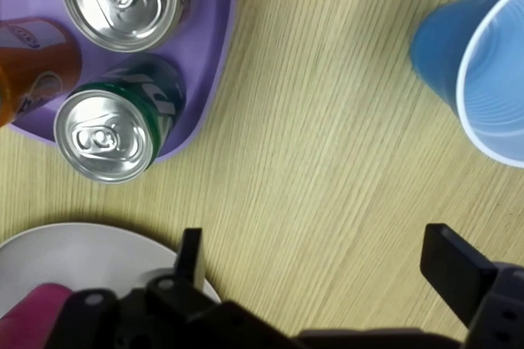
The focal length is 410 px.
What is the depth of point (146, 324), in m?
0.106
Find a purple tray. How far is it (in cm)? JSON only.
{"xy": [197, 48], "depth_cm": 29.7}
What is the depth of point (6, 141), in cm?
34.3
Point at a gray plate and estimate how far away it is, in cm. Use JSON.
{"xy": [80, 255], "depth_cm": 38.6}
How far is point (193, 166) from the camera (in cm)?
34.3
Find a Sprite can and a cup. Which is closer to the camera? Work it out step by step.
Sprite can: pixel (120, 112), depth: about 21.3 cm
Cup: pixel (501, 56), depth: about 27.8 cm
Comparison: 21.3 < 27.8
Answer: Sprite can
